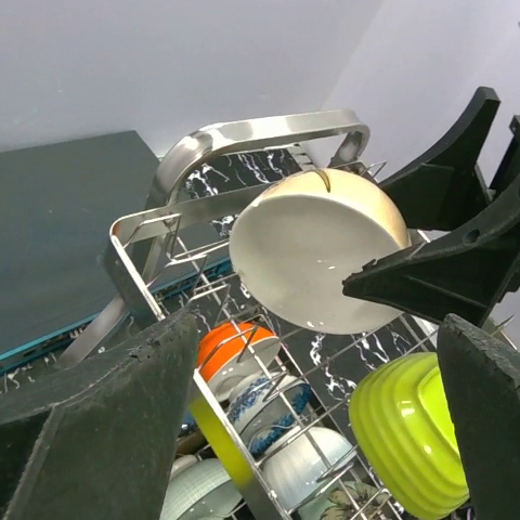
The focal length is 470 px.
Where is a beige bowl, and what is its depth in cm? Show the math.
Location: (323, 224)
Edge pixels: (230, 238), (381, 257)
Apparent size = √((381 − 230)² + (257 − 238)²) = 152 px
True size ≈ 9.4 cm
Distance = focal length × true size / apparent size = 470 × 9.4 / 152 = 29.1 cm
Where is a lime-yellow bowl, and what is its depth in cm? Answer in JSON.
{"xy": [400, 412], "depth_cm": 29.5}
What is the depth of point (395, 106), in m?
0.90
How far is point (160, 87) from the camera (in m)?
0.75
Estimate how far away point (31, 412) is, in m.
0.07
